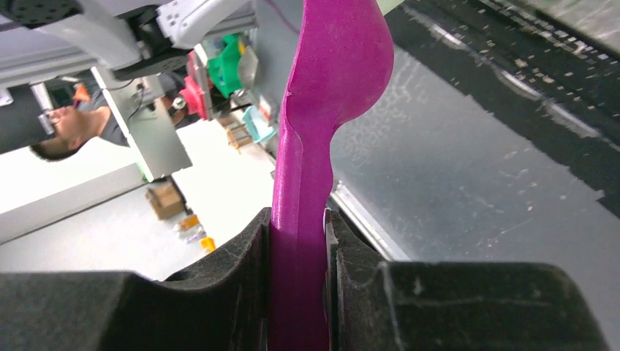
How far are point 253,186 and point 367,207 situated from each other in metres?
2.34

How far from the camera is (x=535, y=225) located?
0.42m

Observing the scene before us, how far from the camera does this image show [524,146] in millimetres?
390

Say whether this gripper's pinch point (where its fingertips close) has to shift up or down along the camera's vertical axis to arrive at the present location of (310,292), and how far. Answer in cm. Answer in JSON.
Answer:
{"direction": "down", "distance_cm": 2.3}

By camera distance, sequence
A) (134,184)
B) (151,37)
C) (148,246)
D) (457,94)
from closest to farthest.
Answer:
(457,94)
(151,37)
(148,246)
(134,184)

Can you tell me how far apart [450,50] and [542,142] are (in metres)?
0.16

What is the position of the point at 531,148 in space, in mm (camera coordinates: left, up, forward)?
(-264, 31, 384)

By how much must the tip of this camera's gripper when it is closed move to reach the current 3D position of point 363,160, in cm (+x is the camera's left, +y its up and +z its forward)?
(-10.8, 4.7, 52.5)

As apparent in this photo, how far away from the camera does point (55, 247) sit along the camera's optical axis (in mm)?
2677

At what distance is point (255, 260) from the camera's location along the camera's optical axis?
0.09 meters

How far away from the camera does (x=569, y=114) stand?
0.34 meters

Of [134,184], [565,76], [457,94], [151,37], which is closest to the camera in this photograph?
[565,76]

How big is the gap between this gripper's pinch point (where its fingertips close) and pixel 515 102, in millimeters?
350

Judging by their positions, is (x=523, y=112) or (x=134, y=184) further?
(x=134, y=184)

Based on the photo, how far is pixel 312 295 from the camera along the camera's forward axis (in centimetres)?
11.3

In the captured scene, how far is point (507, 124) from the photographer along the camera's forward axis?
1.300 ft

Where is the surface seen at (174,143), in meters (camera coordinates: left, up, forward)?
(0.441, 0.094, 0.986)

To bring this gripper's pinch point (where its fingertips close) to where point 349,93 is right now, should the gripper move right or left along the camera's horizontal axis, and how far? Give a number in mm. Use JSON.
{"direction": "right", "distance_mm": 19}

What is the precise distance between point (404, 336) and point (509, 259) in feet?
1.79

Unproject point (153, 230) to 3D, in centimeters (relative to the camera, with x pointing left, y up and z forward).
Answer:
(147.0, -51.3, 285.3)

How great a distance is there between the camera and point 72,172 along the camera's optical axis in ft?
9.16

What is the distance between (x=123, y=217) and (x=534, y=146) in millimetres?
3281

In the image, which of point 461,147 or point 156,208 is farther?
point 156,208

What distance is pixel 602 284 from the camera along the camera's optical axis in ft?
1.26

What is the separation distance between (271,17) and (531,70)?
567 millimetres

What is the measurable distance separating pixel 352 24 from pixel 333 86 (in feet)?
0.08

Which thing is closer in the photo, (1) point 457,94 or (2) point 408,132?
(1) point 457,94
